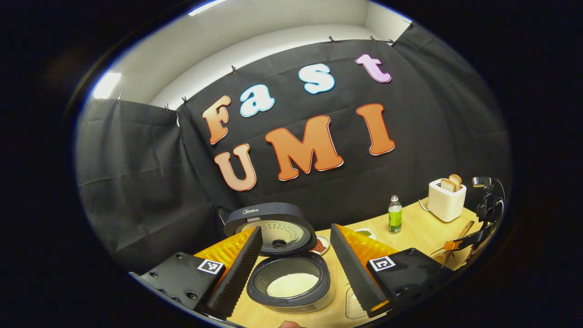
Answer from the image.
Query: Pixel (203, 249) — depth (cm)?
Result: Roughly 72.4 cm.
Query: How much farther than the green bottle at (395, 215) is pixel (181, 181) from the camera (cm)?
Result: Around 37.7 cm, I think.
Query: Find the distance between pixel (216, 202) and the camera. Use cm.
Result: It's 104.7 cm away.
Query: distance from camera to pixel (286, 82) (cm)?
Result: Close to 74.8 cm.
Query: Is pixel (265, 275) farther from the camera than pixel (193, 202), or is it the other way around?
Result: Pixel (193, 202) is more distant.
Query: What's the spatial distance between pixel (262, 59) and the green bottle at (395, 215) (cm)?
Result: Straight line: 131.8 cm.
